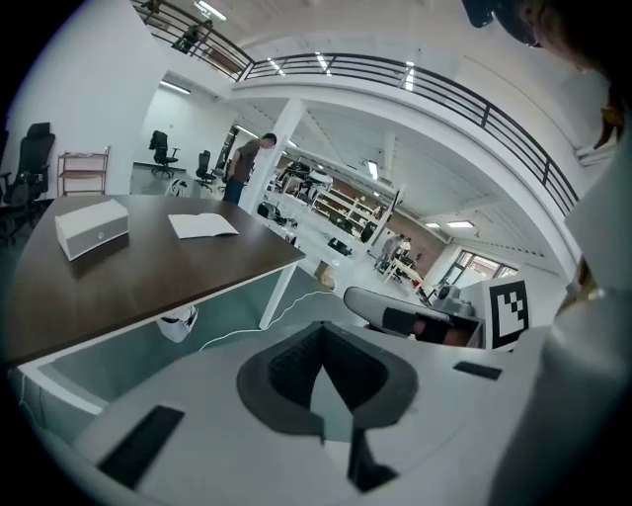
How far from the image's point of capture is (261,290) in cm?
149.8

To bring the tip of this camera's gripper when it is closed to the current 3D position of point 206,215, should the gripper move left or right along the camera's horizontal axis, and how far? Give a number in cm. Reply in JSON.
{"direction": "left", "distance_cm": 62.1}

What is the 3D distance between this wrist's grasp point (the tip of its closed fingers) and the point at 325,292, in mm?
1998

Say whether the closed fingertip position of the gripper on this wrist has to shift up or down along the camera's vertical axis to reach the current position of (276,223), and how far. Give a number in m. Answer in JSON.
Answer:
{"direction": "up", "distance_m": 0.496}

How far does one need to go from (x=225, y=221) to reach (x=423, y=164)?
3.387 metres

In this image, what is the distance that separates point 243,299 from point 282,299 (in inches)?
16.49

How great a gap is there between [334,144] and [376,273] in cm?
448.5

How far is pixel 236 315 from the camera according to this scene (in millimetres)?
1088

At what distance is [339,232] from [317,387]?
1.883 m

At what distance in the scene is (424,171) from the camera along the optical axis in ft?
8.255

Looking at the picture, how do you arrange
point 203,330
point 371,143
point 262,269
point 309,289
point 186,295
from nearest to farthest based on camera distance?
point 186,295, point 262,269, point 203,330, point 309,289, point 371,143

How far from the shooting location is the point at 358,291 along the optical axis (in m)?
0.145

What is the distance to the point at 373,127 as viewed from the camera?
218.0 centimetres

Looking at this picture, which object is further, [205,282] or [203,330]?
[203,330]

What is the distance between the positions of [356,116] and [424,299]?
6069 millimetres

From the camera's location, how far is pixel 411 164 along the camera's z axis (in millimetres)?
2617

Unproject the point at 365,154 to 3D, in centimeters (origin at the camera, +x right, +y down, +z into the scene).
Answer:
(130.3, -257.3, 352.7)

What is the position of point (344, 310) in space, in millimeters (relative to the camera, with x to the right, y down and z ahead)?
(345, 805, 1845)

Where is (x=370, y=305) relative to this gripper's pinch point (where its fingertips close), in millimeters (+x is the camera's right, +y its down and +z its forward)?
(43, 1, 24)

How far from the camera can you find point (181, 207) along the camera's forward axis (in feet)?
2.131

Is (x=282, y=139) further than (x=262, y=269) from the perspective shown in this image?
Yes

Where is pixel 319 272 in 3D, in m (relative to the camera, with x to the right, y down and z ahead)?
(0.027, 0.367, 2.359)

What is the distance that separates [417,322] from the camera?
112 mm

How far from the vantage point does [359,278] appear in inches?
155.14

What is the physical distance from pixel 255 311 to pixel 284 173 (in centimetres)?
195.3

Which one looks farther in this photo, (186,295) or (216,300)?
(216,300)

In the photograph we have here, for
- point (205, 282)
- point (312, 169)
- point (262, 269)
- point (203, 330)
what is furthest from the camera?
point (312, 169)
